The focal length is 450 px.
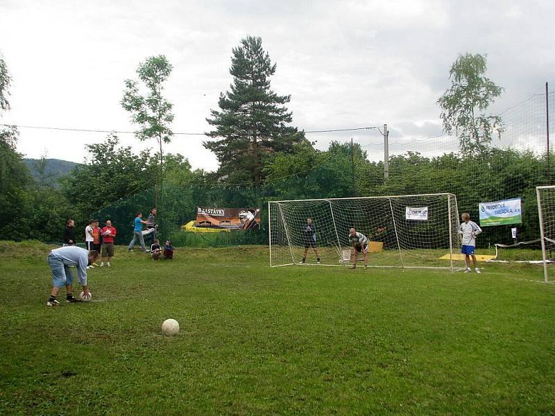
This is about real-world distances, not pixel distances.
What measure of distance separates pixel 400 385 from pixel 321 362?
0.98 m

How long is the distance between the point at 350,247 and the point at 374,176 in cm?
427

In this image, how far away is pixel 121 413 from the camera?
151 inches

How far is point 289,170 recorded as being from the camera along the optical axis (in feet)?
106

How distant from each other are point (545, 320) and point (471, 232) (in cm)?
714

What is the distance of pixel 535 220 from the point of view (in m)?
16.8

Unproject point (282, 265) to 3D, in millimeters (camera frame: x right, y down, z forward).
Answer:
(166, 2133, 16688)

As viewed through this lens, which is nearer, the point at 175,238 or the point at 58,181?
the point at 175,238

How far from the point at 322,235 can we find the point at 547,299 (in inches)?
458

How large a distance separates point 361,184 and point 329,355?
16.7 metres

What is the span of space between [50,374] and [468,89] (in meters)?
32.3

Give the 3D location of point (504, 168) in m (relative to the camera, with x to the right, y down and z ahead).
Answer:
(9.21, -1.59, 18.42)

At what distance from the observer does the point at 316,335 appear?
6.28m

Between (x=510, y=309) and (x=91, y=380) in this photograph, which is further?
(x=510, y=309)

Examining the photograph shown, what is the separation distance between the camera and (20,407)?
3.95 meters

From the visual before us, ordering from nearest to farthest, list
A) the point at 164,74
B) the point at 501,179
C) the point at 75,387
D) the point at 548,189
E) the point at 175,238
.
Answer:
the point at 75,387 < the point at 548,189 < the point at 501,179 < the point at 175,238 < the point at 164,74

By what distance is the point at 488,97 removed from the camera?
102ft

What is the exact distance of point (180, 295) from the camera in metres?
9.52

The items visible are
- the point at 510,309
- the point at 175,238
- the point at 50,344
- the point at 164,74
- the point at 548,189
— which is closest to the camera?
the point at 50,344

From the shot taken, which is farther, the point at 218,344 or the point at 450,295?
the point at 450,295

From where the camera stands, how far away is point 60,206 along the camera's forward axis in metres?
30.2

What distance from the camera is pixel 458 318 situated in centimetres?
724

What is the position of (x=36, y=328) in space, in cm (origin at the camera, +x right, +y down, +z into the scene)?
(-350, 175, 659)
